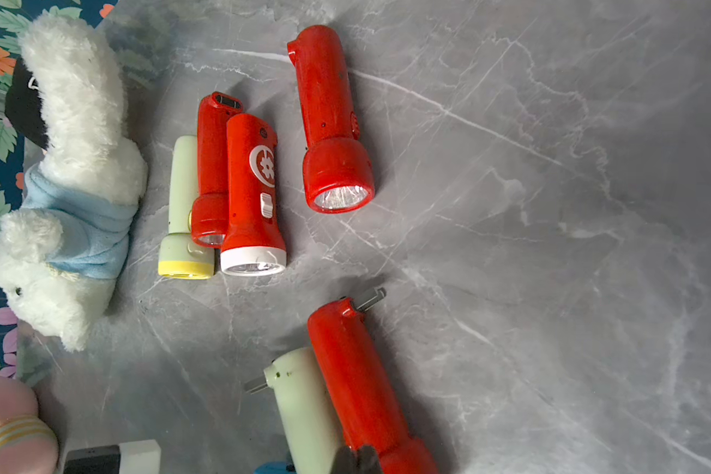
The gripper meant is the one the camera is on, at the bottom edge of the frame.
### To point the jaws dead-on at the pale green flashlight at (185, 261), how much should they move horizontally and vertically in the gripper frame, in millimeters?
140 mm to the left, 53 mm down.

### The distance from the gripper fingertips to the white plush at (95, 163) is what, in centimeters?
38.1 cm.

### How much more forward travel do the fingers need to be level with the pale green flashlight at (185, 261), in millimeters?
215 mm.

